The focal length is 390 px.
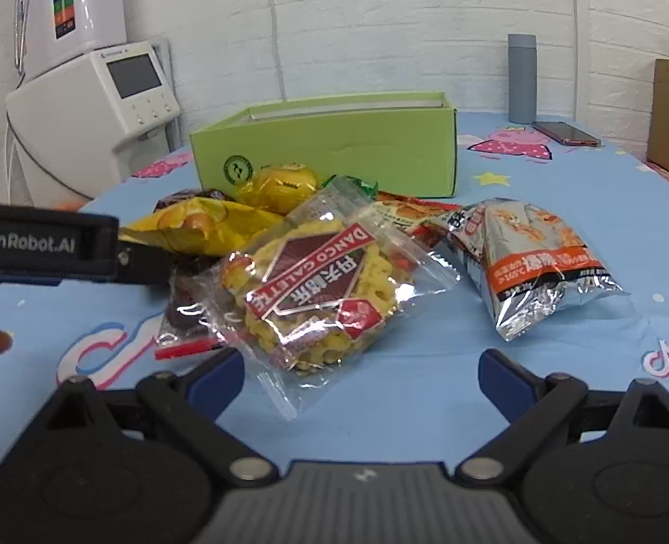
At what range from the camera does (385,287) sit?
0.702 feet

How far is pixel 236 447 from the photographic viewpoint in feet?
0.208

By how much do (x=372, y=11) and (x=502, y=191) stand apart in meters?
0.579

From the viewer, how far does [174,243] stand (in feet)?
0.804

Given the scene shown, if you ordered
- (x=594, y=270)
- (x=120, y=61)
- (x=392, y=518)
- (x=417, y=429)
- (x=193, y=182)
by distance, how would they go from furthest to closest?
(x=120, y=61) > (x=193, y=182) > (x=594, y=270) > (x=417, y=429) > (x=392, y=518)

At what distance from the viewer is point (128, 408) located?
0.080m

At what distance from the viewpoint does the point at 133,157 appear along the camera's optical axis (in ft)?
2.667

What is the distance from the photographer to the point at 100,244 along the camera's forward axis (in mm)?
115

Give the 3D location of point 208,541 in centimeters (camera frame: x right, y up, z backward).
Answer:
(-1.7, -3.5, -4.1)

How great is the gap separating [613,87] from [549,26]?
0.205 meters

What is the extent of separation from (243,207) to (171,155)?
0.581m

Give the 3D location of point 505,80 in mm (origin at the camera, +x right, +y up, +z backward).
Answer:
(366, 415, -725)

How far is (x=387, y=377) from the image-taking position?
201 mm

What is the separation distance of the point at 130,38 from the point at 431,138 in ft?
3.102

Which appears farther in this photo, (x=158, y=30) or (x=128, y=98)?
(x=158, y=30)

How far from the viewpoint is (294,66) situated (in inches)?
31.78

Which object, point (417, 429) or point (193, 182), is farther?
point (193, 182)

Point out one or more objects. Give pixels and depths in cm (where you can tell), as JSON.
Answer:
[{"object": "silver-orange packet", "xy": [536, 260], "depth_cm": 19.3}, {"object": "clear yellow-biscuit packet", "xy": [314, 292]}]
